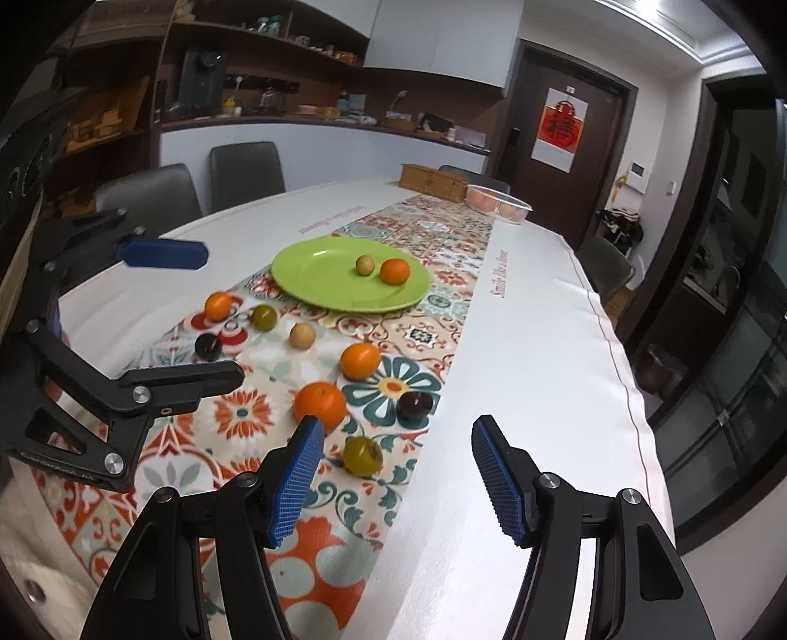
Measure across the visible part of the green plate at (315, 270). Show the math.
Real size ≈ 21.9 cm
Edge pixels: (271, 268), (430, 281)
Size in pixels = √((430 − 271)² + (281 − 268)²) = 160 px
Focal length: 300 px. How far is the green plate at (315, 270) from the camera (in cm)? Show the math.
Distance from the camera = focal length × real size ÷ size in pixels = 300 × 21.9 ÷ 160 = 41.1 cm
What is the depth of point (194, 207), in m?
0.780
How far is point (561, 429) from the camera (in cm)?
27.4
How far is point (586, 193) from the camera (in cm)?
192.1
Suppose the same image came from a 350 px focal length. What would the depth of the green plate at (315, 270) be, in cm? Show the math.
Distance from the camera = focal length × real size ÷ size in pixels = 350 × 21.9 ÷ 160 = 47.9 cm
